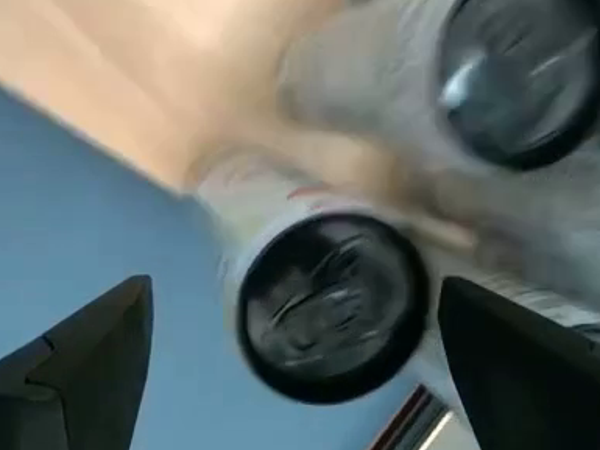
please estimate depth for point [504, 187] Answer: The depth is 0.217 m.
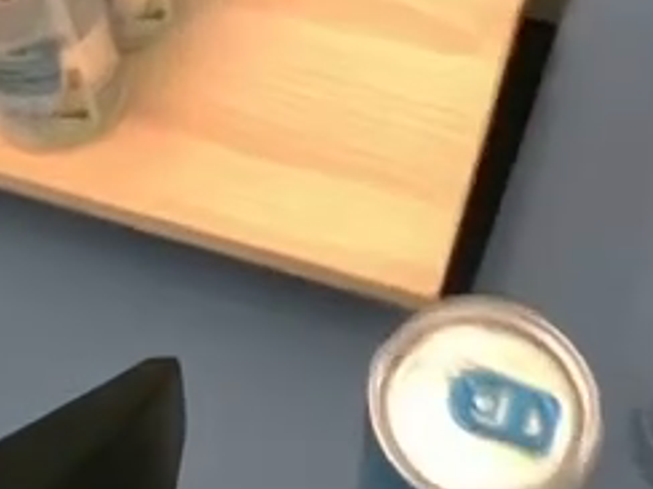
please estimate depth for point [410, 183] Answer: The depth is 0.364 m.
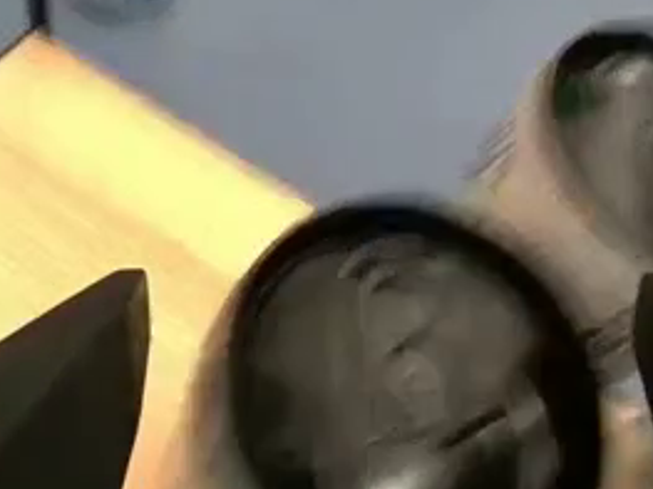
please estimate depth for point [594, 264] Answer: The depth is 0.134 m.
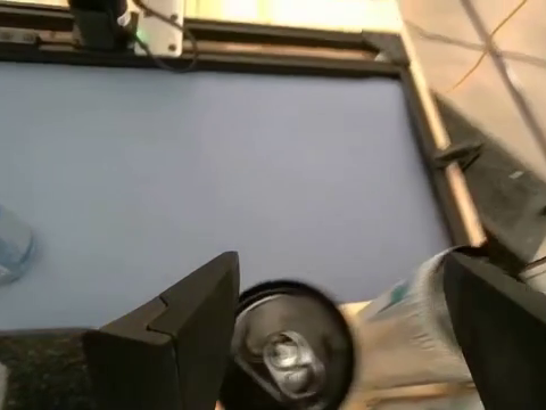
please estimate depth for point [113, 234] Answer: The depth is 0.349 m.
